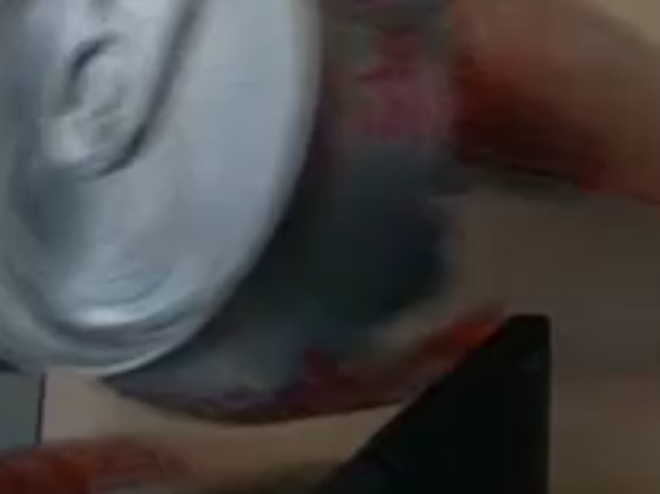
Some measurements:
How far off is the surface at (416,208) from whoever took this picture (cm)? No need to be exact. The depth is 10 centimetres.
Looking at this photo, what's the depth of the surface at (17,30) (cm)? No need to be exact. 12 centimetres or so.
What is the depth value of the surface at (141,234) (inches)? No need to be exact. That's 4 inches.
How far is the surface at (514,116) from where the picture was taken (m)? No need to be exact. That's 0.11 metres.
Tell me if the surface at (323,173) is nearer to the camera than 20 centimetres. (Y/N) Y.
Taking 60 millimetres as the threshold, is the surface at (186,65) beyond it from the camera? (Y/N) Y.
